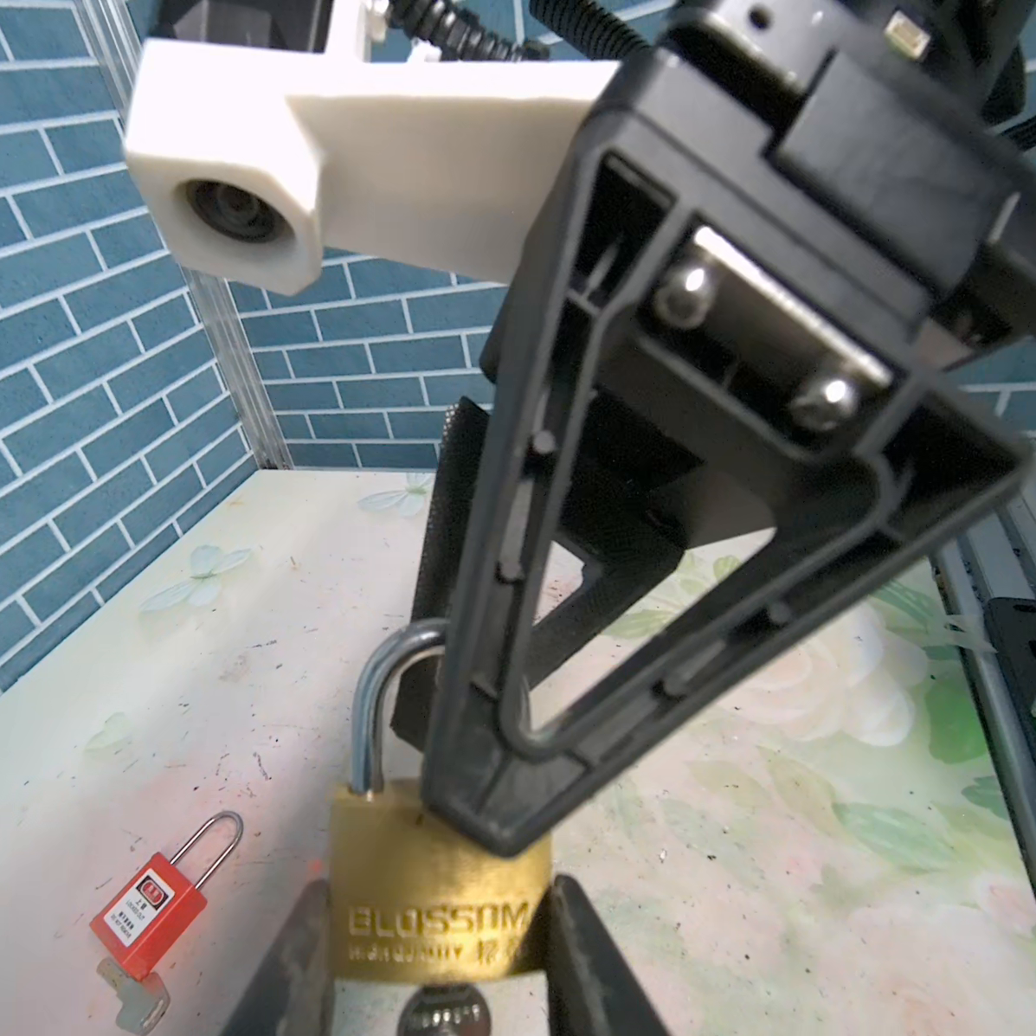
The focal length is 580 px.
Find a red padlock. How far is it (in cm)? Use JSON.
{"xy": [156, 906], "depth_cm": 31.7}
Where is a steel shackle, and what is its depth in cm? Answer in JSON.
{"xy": [415, 643], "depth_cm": 9.5}
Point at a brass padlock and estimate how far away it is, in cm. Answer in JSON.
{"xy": [433, 906], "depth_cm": 8.6}
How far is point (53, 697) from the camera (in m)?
0.507
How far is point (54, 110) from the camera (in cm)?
55.7
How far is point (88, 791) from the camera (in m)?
0.419
